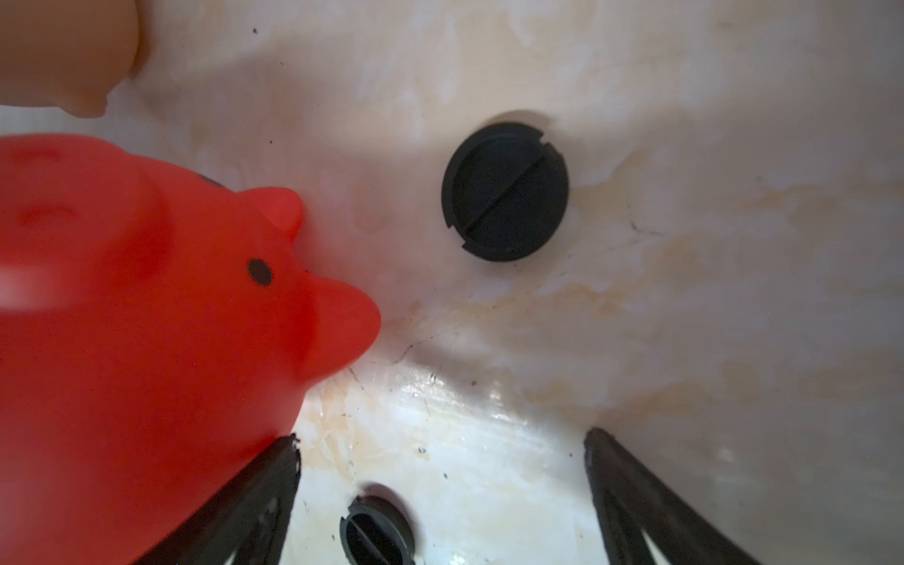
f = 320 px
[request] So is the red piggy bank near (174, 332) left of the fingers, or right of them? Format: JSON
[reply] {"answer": "left"}
